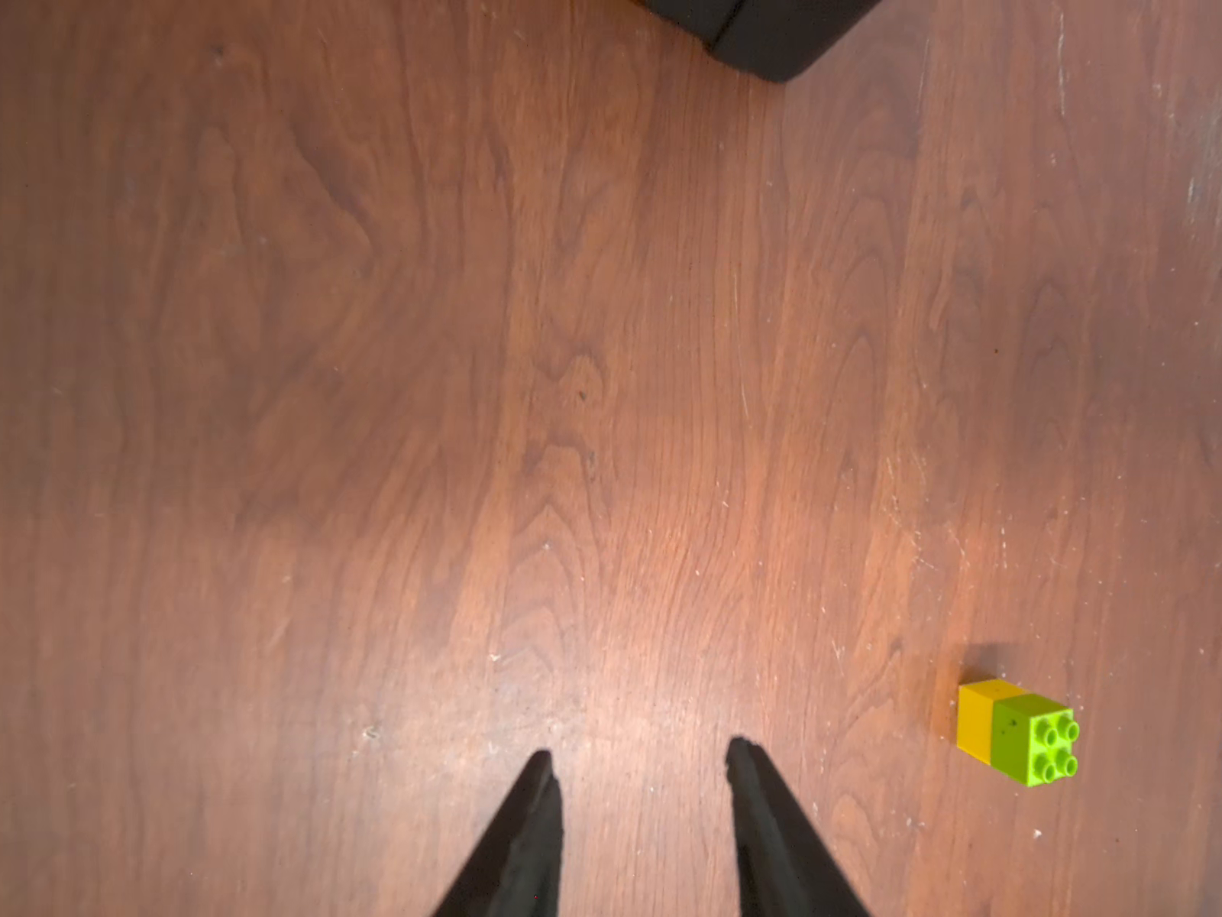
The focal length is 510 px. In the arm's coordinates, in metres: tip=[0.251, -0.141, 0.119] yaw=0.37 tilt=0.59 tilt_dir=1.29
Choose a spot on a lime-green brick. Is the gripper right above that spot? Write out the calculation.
Lime-green brick: pixel (1037, 730)
Spot straight below the gripper: (551, 600)
Gap right in the image ≈ 0.224 m
Gap up in the image ≈ -0.073 m
Image right, in the arm's axes = (cos(yaw), sin(yaw)) = (cos(0.37), sin(0.37)) = (0.932, 0.362)
Image up, in the arm's axes = (-sin(yaw), cos(yaw)) = (-0.362, 0.932)
Move = gap right × image right + gap up × image up = 0.224 × (0.932, 0.362) + (-0.073) × (-0.362, 0.932) = (0.235, 0.013) m
New position = tip + move = (0.251, -0.141) + (0.235, 0.013) = (0.486, -0.128) m
Length of the move = √(0.235² + 0.013²) = 0.235 m
Lined up (within 0.02 m)? 0.235 ≥ 0.02, so no
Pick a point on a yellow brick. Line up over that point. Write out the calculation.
Yellow brick: pixel (976, 695)
Spot straight below the gripper: (551, 600)
Gap right in the image ≈ 0.216 m
Gap up in the image ≈ -0.067 m
Image right, in the arm's axes = (cos(yaw), sin(yaw)) = (cos(0.37), sin(0.37)) = (0.932, 0.362)
Image up, in the arm's axes = (-sin(yaw), cos(yaw)) = (-0.362, 0.932)
Move = gap right × image right + gap up × image up = 0.216 × (0.932, 0.362) + (-0.067) × (-0.362, 0.932) = (0.226, 0.016) m
New position = tip + move = (0.251, -0.141) + (0.226, 0.016) = (0.477, -0.125) m
Length of the move = √(0.226² + 0.016²) = 0.227 m
Lined up before moving (within 0.02 m)? 0.227 ≥ 0.02, so no
